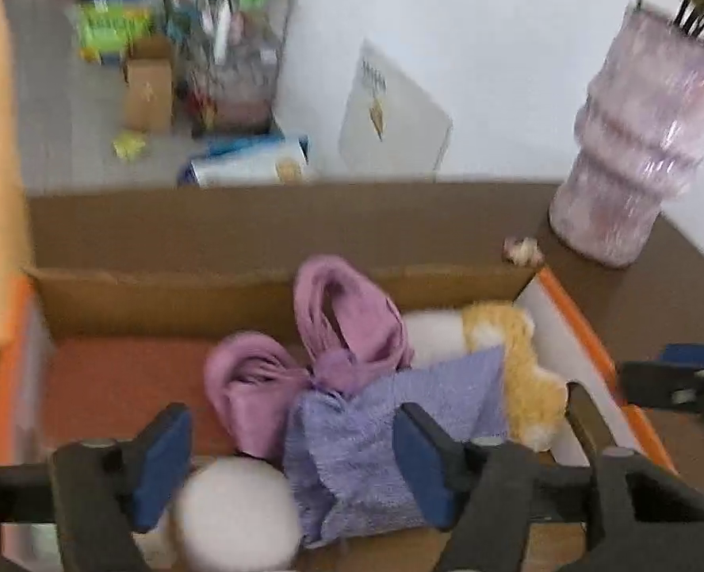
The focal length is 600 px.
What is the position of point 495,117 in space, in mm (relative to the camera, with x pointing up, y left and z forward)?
(305, -266, 1037)

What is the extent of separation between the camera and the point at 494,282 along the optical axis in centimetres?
38.5

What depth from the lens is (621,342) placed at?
0.47 m

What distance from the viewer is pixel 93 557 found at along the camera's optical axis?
0.198 ft

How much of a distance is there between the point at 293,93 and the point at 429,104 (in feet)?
2.56

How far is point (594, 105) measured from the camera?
503 mm

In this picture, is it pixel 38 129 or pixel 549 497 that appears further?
pixel 38 129

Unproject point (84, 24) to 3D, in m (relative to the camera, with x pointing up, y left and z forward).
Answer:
(1.134, 1.140, 2.201)

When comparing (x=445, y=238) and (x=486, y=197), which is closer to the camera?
(x=445, y=238)

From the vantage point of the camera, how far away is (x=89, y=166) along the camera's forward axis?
5.849 ft

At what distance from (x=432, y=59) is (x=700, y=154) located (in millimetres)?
806

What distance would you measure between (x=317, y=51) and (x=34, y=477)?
5.690 ft

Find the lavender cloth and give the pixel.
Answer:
(382, 447)

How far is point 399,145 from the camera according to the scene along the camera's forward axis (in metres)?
1.31

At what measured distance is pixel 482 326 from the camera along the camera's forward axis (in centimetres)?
35.6

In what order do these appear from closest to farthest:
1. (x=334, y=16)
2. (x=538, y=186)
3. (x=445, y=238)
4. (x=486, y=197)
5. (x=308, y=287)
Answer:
(x=308, y=287), (x=445, y=238), (x=486, y=197), (x=538, y=186), (x=334, y=16)

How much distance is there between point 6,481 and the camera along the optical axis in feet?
0.27

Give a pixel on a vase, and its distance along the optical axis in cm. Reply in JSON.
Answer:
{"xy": [640, 152], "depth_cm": 47.8}

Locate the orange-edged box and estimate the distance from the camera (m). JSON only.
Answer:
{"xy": [600, 355], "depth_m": 0.342}

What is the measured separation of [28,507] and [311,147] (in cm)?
172.7

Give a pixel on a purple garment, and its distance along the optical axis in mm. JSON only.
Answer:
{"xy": [338, 343], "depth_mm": 293}
